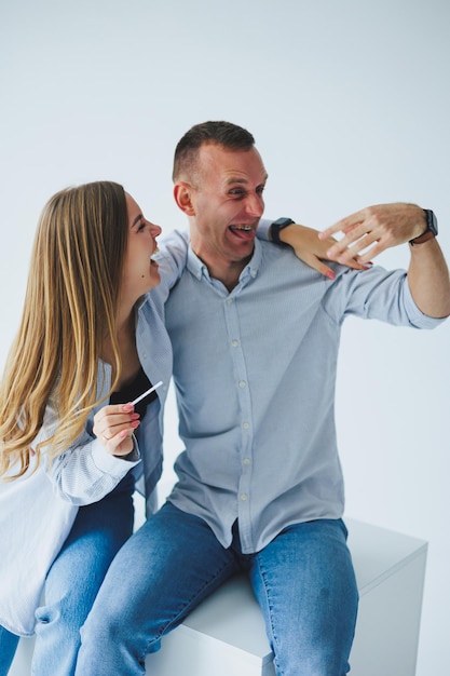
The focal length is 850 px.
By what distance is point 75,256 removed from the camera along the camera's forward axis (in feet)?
5.27

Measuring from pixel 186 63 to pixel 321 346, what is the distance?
1.49 metres

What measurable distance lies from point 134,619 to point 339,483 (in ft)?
1.72

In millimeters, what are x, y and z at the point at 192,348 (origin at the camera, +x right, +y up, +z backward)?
(-68, -21, -1777)

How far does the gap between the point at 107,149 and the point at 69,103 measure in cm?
23

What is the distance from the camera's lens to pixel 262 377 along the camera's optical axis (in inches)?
68.6

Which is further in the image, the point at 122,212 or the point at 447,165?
the point at 447,165

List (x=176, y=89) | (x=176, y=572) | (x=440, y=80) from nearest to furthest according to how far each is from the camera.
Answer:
1. (x=176, y=572)
2. (x=440, y=80)
3. (x=176, y=89)

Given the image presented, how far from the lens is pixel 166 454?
323cm

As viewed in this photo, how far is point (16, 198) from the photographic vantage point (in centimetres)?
323

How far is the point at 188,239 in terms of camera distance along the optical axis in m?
1.90

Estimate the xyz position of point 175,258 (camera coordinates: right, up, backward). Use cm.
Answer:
(-11, 17, -182)

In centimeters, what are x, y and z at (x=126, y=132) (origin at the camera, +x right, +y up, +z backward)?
(-35, 73, -302)

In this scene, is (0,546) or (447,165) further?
(447,165)

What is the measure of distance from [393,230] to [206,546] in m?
0.70

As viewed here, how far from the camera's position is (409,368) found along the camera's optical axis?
8.66ft

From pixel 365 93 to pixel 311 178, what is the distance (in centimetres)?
31

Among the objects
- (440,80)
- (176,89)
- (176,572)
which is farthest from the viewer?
(176,89)

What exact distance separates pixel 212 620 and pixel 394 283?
73cm

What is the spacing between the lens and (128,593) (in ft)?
4.94

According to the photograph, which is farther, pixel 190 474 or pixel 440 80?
pixel 440 80

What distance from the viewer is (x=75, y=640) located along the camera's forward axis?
156 centimetres

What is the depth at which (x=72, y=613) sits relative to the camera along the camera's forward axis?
62.4 inches
